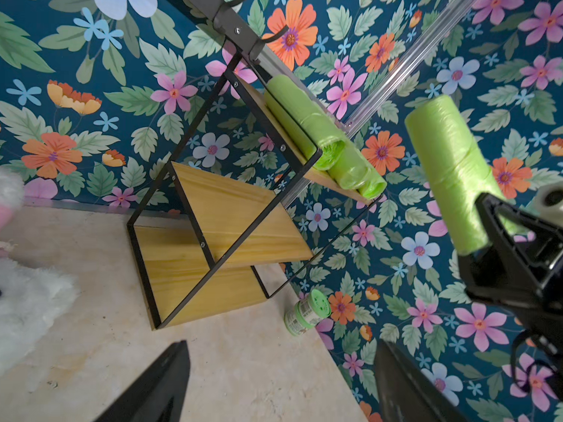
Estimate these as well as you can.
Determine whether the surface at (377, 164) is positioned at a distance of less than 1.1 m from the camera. Yes.
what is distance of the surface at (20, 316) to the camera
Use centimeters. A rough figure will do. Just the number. 25
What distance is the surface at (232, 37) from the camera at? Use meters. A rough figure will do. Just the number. 0.39
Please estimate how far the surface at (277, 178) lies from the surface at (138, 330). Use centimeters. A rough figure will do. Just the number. 52
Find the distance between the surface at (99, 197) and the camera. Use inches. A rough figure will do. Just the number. 20
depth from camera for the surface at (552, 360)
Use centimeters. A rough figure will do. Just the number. 21
